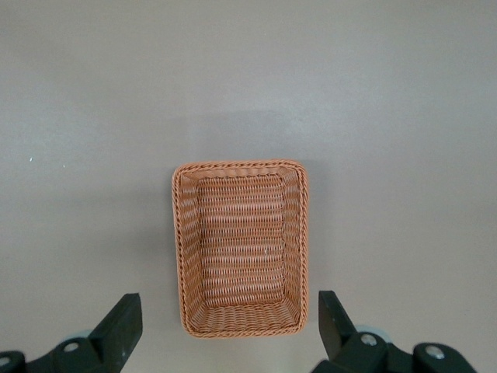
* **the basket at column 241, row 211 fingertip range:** 437 millimeters
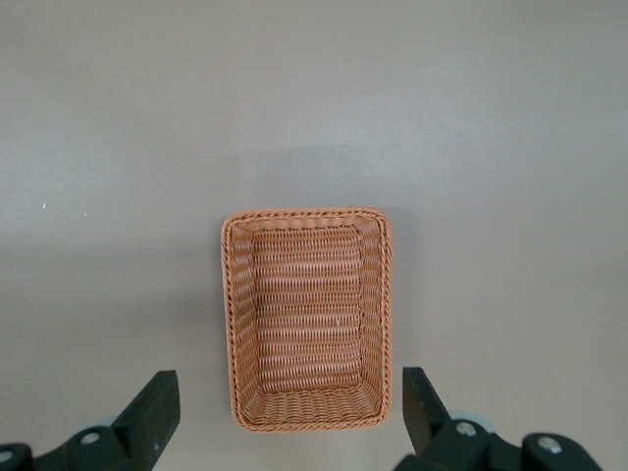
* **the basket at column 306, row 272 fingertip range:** 440 millimeters
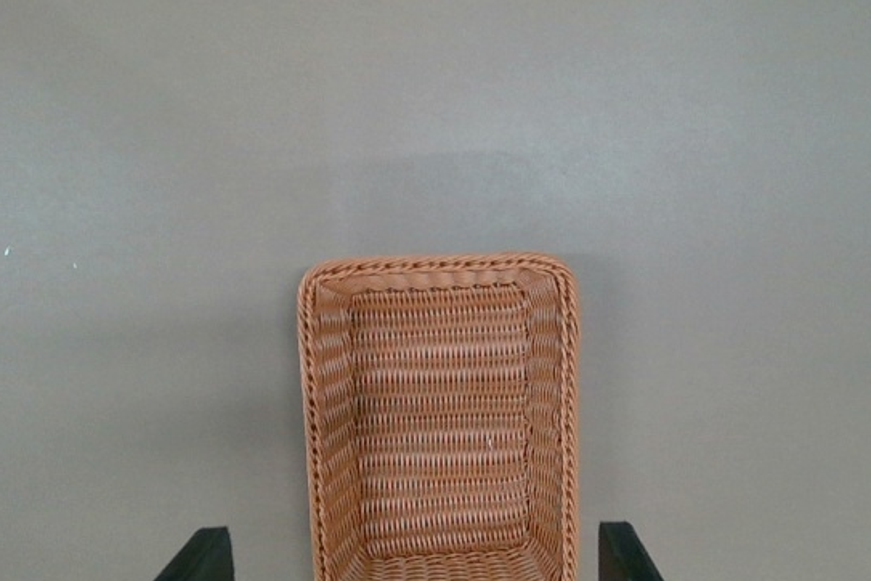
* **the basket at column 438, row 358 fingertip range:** 438 millimeters
